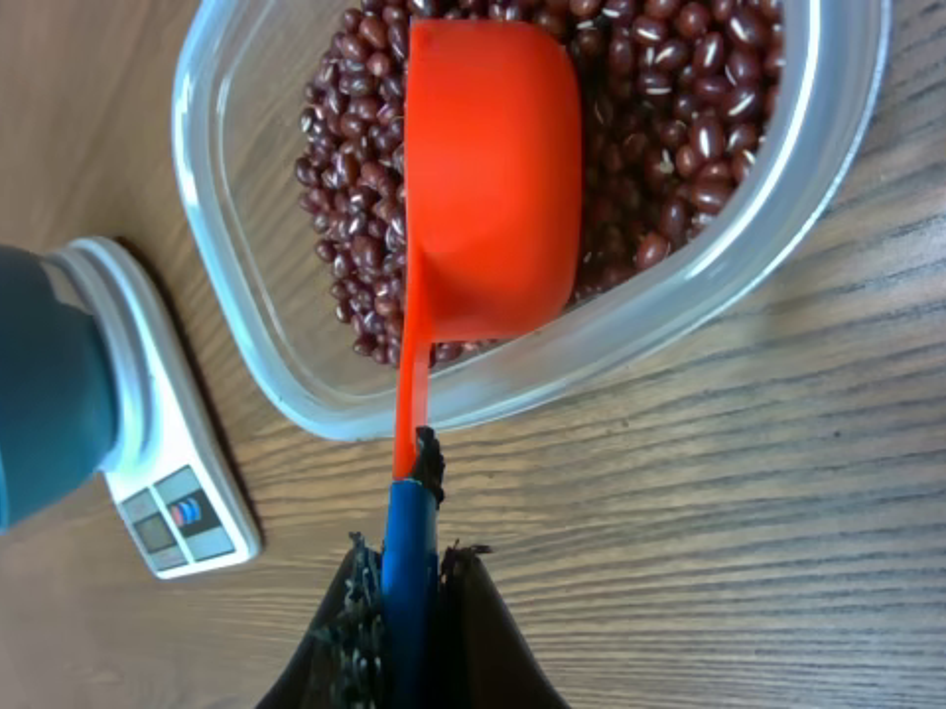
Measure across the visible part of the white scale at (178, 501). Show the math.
Real span ≈ 20.8 cm
Edge pixels: (72, 244), (208, 569)
Span in the image = √((208 - 72)² + (569 - 244)²) = 352 px
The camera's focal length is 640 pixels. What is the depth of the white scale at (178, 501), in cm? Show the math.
Distance from the camera = focal length × real span / span in the image = 640 × 20.8 / 352 = 37.8 cm
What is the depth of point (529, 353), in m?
0.122
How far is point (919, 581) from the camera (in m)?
0.147
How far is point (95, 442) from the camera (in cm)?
35.0
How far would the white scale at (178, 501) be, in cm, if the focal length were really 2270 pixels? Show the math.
Distance from the camera = focal length × real span / span in the image = 2270 × 20.8 / 352 = 134.1 cm
